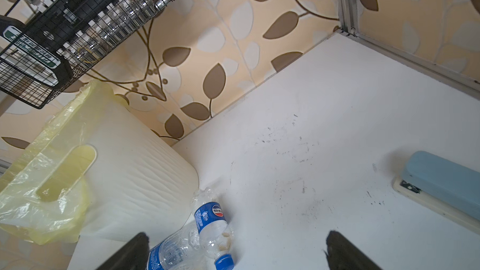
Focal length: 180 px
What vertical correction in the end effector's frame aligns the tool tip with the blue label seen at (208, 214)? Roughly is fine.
186 millimeters down
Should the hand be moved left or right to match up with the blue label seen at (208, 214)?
Left
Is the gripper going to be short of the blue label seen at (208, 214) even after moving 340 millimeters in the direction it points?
No
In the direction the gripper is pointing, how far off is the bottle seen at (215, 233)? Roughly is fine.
160 millimeters
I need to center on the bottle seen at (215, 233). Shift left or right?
Left
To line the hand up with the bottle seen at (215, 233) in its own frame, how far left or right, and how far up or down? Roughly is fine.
40 millimeters left / 197 millimeters down
